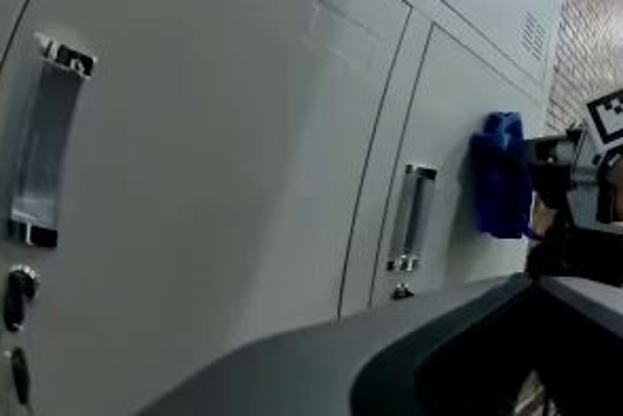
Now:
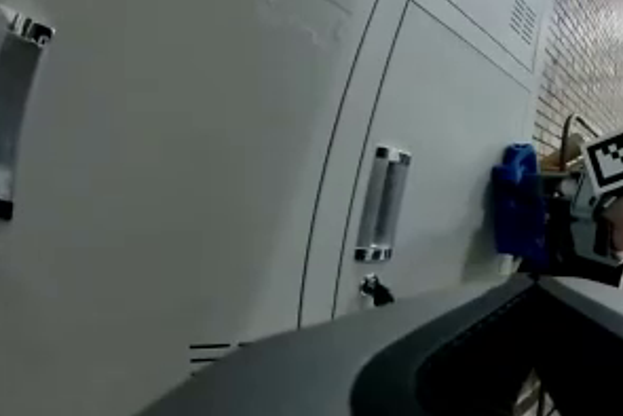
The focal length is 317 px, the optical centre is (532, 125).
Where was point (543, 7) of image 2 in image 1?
[552, 23]
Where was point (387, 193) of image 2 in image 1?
[416, 207]
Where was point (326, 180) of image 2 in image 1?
[361, 198]
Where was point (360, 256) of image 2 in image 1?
[390, 267]
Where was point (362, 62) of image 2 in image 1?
[392, 85]
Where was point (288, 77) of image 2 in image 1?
[326, 102]
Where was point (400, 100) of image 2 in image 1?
[426, 120]
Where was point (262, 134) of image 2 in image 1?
[304, 157]
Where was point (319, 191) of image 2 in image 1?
[356, 208]
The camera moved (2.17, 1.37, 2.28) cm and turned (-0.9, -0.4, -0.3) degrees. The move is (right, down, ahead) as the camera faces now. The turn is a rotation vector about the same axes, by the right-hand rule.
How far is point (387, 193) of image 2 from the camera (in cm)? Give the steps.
Same point in image 1: (416, 207)
Lens distortion: too large to triangulate
Depth by eye ≈ 28.2 cm
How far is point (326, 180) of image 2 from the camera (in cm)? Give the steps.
Same point in image 1: (361, 198)
Lens distortion: too large to triangulate
Depth by eye ≈ 22.8 cm
